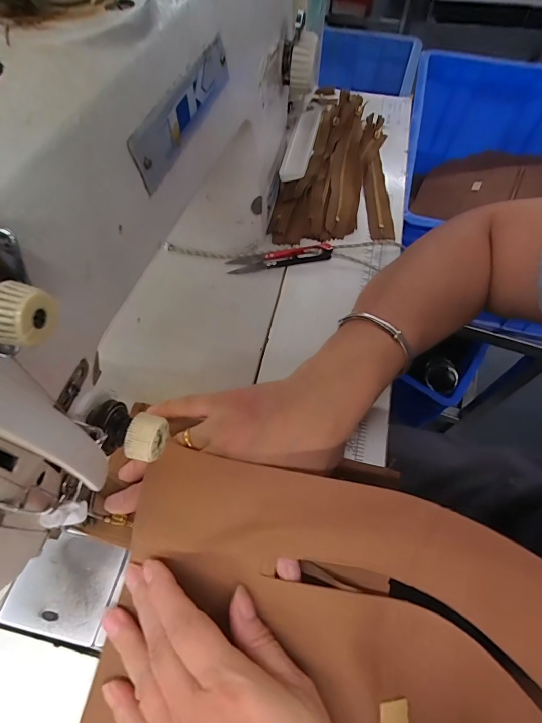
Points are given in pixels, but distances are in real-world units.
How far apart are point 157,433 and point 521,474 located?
0.42m

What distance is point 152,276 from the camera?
1.210ft

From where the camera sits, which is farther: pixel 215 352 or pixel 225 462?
pixel 215 352

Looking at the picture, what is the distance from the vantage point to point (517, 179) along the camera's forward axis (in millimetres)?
728

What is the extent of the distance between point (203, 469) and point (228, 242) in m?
0.23

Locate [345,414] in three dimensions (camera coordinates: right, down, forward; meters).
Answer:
(0.049, 0.035, 0.249)

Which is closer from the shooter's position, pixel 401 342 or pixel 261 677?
pixel 261 677

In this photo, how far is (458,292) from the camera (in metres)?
0.30

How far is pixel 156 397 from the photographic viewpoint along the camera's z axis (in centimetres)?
30.6

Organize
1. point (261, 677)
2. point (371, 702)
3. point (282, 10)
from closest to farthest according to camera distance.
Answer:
point (261, 677) → point (371, 702) → point (282, 10)

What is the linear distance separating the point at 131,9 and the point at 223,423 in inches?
8.24

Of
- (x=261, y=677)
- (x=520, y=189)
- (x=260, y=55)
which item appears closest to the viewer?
(x=261, y=677)

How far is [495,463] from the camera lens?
0.44 m

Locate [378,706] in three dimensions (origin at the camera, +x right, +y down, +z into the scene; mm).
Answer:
(60, 193, 211)

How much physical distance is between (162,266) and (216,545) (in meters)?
0.26

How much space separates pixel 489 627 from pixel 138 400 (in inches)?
10.75

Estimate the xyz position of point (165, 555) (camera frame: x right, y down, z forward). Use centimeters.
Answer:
(-6.7, 12.4, 24.1)

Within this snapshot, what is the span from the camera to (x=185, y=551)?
0.787 ft

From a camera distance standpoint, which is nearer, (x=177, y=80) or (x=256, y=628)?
(x=177, y=80)

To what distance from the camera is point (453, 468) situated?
16.84 inches

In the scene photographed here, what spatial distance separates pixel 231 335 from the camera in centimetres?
34.1

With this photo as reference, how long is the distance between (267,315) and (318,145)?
237 mm

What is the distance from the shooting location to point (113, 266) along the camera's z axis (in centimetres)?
15.0
